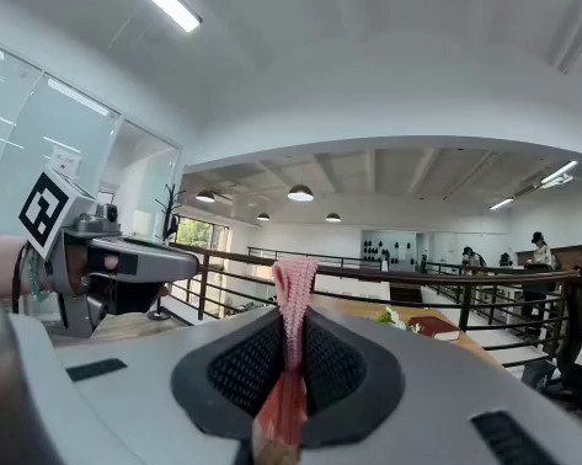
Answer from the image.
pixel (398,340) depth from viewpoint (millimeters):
65
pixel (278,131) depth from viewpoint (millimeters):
1816
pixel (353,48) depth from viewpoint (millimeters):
1522
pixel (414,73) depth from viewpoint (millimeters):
1270
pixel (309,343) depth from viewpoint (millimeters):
94
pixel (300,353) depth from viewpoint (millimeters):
100
